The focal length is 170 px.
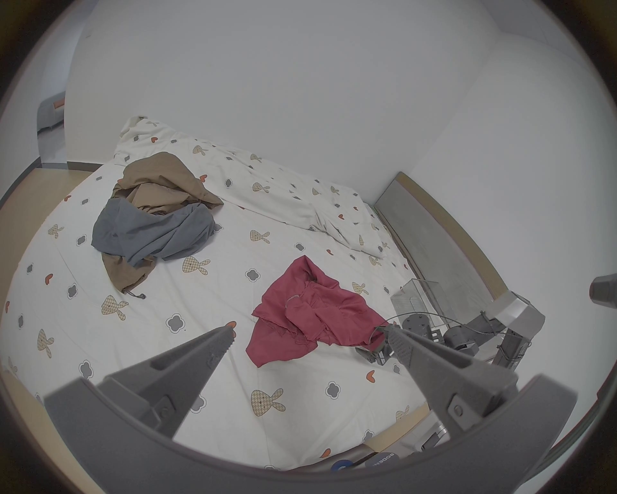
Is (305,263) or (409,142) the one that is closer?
(305,263)

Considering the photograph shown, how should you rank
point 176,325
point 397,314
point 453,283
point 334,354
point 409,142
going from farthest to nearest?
1. point 409,142
2. point 453,283
3. point 397,314
4. point 334,354
5. point 176,325

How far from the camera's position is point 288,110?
0.836 metres

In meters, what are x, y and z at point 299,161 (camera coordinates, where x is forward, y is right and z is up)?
(1.091, -0.060, 0.604)

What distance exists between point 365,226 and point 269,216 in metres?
0.569

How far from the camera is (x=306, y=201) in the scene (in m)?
0.790

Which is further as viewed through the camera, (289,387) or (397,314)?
(397,314)

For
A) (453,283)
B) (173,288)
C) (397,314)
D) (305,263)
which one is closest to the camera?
(173,288)

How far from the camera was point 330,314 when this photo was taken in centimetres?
46.7

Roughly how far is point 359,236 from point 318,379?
2.207 feet

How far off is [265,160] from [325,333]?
1.038 metres

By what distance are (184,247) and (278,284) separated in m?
0.298

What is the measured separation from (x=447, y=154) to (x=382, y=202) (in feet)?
2.354

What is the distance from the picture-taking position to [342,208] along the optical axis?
1068mm

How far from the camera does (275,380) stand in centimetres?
33.2

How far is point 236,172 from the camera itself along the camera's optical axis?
0.742 metres

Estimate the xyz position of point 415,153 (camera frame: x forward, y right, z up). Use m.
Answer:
(1.171, 0.935, 0.820)

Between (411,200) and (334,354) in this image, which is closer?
(334,354)

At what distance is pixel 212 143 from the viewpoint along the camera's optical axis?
34.27 inches

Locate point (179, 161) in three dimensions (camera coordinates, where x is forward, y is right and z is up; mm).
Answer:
(451, -448, 299)

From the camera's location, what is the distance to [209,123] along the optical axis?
78.7 cm

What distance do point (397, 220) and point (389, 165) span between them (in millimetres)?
477

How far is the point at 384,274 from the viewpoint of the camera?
0.841 metres
